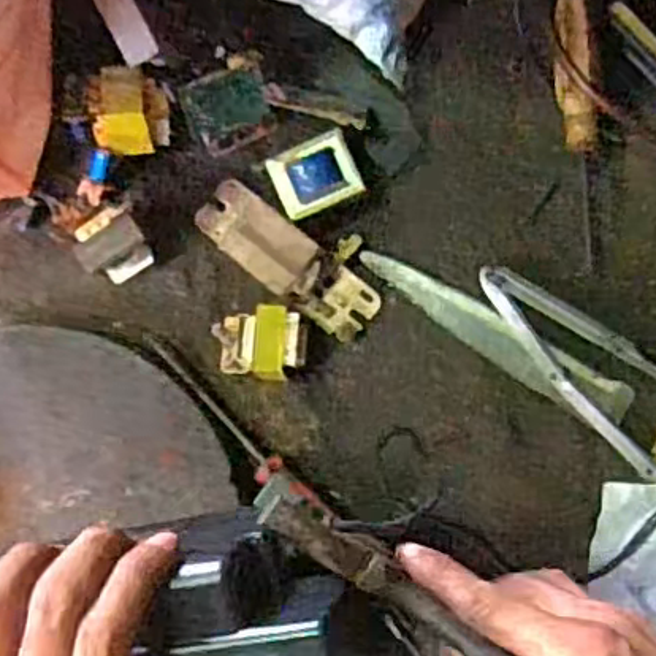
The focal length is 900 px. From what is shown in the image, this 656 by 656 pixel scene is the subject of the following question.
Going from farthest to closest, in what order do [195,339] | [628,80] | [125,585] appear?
[195,339] > [628,80] > [125,585]

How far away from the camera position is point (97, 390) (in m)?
0.568

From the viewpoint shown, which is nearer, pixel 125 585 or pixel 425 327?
pixel 125 585

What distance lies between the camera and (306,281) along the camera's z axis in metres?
0.555

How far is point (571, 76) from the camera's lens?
536mm

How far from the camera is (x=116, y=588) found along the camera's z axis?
309mm

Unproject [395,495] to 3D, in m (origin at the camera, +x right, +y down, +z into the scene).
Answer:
(0.044, 0.110, 0.585)

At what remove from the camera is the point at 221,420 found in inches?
22.60

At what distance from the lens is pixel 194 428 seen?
22.44 inches

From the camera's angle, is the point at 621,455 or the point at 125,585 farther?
the point at 621,455

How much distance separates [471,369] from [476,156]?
13.5cm

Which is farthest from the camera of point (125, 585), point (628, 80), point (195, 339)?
point (195, 339)

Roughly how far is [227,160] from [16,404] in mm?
200

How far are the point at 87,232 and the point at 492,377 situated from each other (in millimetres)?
265

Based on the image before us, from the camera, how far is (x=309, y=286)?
556 mm

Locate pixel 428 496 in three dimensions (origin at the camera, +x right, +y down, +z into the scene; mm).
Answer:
(66, 110, 580)

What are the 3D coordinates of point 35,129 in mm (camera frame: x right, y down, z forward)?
(-175, -120, 572)

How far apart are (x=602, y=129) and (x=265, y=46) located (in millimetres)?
217

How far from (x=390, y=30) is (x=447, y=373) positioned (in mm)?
211

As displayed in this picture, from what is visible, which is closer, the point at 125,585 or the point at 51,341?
the point at 125,585

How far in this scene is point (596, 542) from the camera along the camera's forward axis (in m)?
0.526

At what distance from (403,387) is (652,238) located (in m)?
0.181

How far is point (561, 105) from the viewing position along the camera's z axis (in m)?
0.539
